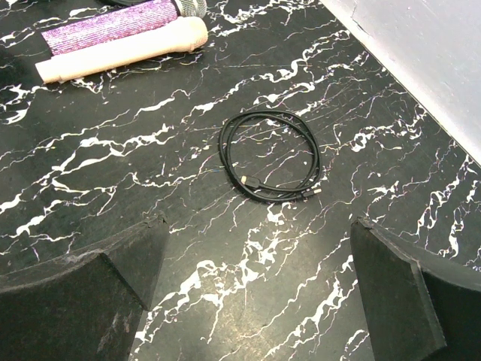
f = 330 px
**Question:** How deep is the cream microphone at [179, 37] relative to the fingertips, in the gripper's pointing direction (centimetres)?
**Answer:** Still 39.0 centimetres.

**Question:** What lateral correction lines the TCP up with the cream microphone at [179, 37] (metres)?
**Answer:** I'd say 0.127 metres to the left.

